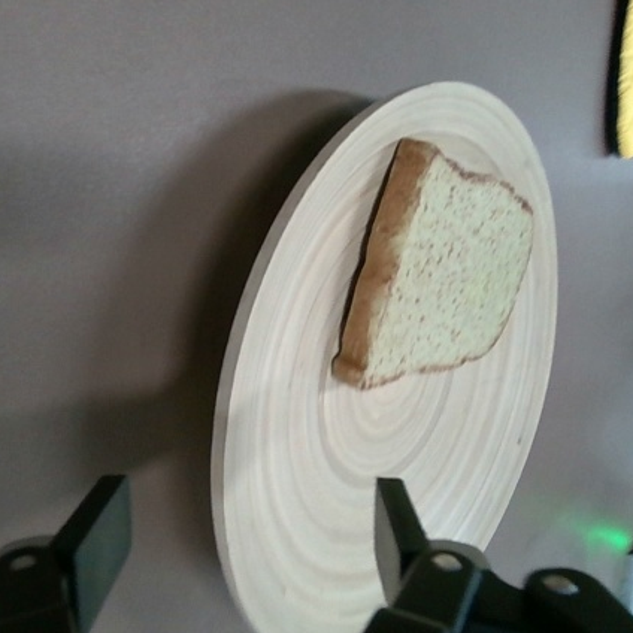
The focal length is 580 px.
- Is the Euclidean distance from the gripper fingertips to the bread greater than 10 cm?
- Yes
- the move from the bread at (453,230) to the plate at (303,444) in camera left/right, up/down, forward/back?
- 7.6 cm left; 10.4 cm down; 1.6 cm back
